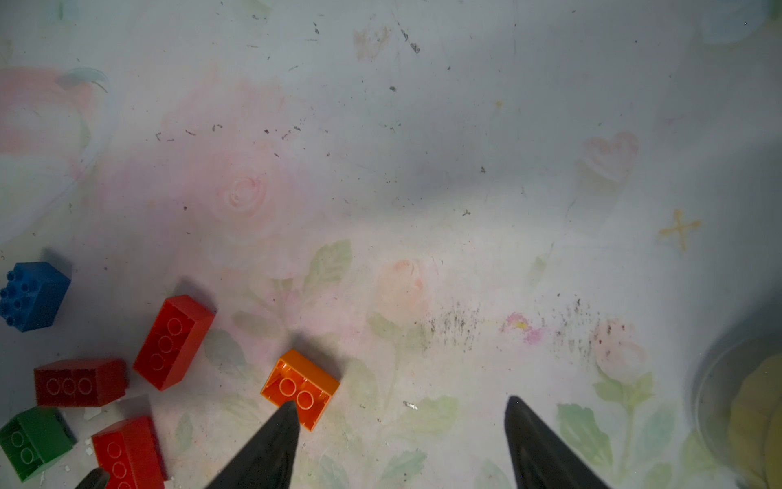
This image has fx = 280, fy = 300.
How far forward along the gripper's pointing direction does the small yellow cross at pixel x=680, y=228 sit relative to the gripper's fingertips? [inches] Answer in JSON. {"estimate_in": 4.7}
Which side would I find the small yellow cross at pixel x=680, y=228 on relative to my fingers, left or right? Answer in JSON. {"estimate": "right"}
